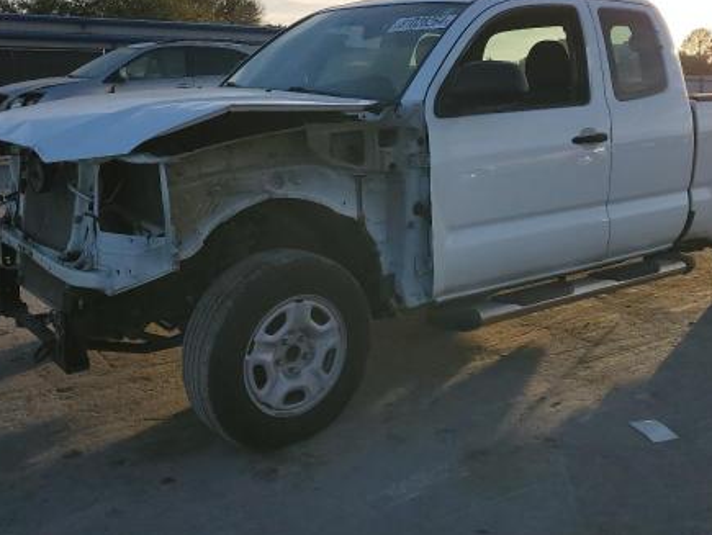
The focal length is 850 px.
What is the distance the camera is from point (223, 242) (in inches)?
153

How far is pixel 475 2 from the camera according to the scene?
4357 millimetres

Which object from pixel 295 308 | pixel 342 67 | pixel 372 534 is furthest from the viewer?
pixel 342 67

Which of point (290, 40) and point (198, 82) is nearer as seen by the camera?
point (290, 40)

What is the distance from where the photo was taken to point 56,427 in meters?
4.04

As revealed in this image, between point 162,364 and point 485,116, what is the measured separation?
222 centimetres

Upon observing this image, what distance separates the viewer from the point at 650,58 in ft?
16.6

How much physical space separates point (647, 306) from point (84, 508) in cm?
390

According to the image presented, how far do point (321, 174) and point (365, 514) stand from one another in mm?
1467

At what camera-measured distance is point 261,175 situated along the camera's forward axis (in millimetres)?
3640

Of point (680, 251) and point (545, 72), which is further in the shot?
point (680, 251)

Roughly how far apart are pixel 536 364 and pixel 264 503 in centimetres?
195

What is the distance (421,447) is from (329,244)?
1049 millimetres

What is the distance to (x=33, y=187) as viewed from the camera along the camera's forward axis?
4.01 meters

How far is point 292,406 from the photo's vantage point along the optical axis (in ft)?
12.3

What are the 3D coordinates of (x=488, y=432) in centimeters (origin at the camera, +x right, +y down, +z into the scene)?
(60, 75, 388)

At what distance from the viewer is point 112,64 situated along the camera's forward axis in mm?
12954

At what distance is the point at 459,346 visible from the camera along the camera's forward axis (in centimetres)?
508

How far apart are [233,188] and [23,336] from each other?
232 centimetres

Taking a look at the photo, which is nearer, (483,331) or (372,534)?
(372,534)

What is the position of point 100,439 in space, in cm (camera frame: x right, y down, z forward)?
(-113, 76, 392)

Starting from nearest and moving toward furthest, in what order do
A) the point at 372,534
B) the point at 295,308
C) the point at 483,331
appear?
the point at 372,534
the point at 295,308
the point at 483,331

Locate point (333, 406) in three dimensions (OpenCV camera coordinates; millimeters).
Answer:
(-99, 620, 3875)
